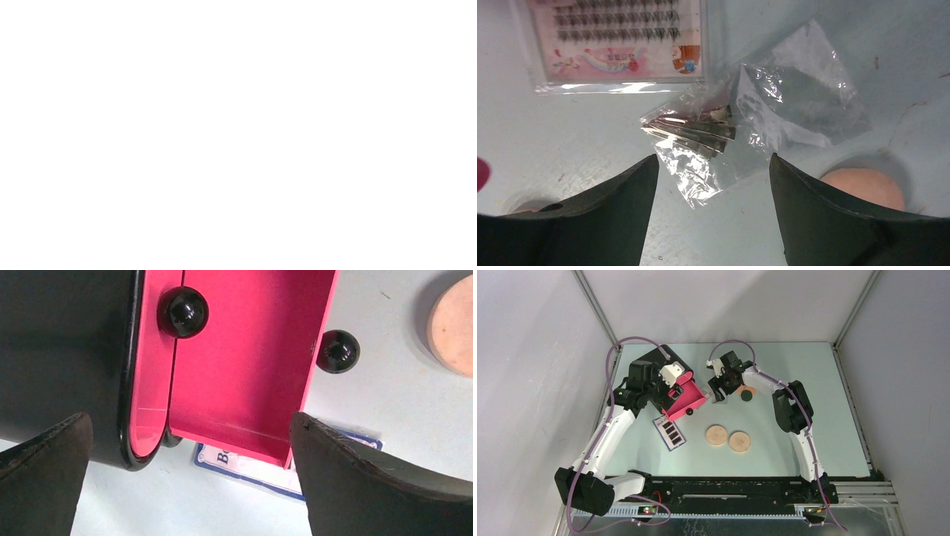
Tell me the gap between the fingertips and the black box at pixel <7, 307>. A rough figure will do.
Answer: 13 cm
